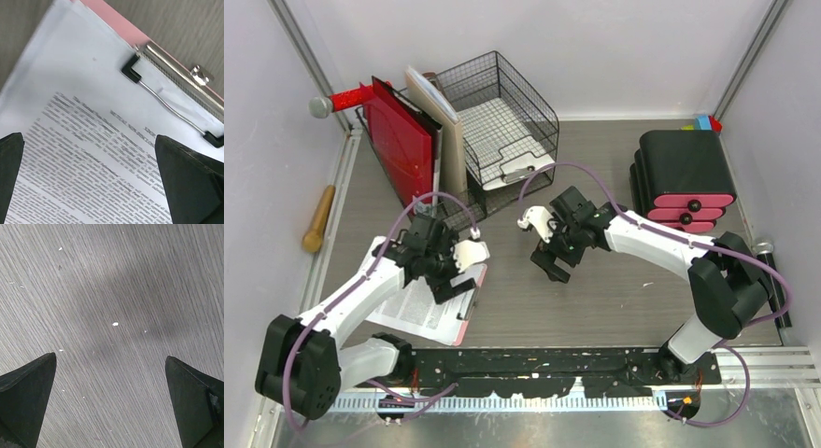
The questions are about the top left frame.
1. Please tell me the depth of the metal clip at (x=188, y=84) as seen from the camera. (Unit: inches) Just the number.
6.7
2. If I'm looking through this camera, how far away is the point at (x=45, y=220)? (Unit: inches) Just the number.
9.3
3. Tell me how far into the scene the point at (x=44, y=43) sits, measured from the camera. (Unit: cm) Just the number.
16.6
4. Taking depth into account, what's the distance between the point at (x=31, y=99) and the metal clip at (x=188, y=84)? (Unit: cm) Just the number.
12.3
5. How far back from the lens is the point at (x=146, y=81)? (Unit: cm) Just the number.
17.2
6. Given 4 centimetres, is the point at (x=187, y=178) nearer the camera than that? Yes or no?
no
